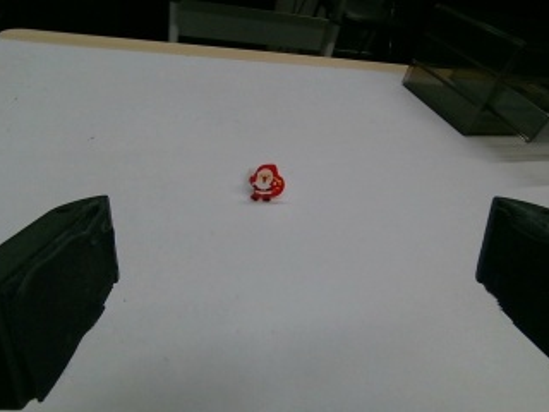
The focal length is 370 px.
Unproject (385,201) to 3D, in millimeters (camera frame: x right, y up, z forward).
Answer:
(88, 3, 296)

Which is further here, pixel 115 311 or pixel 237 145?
pixel 237 145

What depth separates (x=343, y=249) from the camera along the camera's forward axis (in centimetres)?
24.5

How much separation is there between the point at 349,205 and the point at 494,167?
0.200 m

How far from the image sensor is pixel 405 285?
0.764 feet

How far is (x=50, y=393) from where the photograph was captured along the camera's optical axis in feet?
0.488

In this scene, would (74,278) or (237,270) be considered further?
(237,270)

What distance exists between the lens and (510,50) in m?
0.366

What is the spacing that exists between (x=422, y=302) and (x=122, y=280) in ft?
0.567

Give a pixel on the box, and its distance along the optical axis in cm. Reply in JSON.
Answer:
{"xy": [508, 95], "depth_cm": 37.8}

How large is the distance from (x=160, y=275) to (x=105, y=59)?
0.955 feet

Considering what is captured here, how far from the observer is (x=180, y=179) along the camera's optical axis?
266 millimetres

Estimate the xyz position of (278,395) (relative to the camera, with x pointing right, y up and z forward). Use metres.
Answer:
(0.002, -0.085, 0.166)

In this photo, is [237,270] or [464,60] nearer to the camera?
[237,270]

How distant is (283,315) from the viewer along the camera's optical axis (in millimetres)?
198

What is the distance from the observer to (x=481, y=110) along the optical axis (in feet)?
1.308

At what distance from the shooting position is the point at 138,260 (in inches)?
8.10

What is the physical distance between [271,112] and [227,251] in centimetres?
19.2
